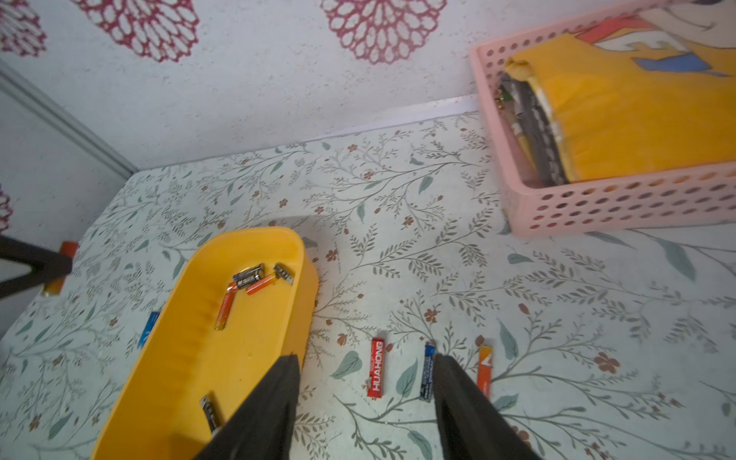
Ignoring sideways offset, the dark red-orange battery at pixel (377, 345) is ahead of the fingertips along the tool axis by 4 inches.
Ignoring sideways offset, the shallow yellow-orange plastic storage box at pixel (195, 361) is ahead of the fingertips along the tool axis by 6 inches.
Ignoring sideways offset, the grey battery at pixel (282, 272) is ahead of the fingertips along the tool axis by 8 inches.
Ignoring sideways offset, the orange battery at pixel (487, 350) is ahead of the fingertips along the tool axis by 4 inches.
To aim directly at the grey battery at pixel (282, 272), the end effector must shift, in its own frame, down.
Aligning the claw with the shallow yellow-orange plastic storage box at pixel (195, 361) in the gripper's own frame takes 8 inches to the left and 7 inches down.
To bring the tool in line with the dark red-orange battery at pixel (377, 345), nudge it right.
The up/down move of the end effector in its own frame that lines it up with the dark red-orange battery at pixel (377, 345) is 5 inches down.
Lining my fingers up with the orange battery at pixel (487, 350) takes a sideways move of 4 inches to the right.
